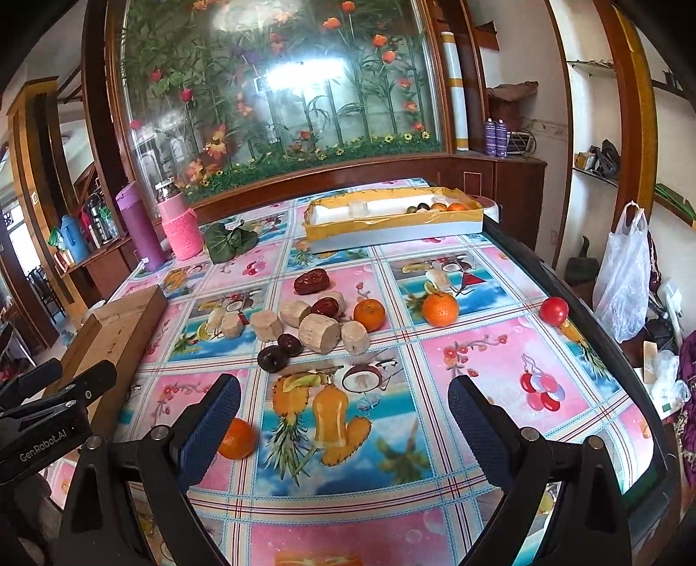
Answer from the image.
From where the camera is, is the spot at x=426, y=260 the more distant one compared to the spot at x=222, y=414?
Yes.
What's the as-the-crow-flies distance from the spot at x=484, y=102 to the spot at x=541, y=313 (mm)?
~1496 millimeters.
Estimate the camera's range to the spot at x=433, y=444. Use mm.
~159 millimeters.
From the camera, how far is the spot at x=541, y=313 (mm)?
~222 millimeters.
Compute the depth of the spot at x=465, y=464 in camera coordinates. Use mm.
~140 millimeters.
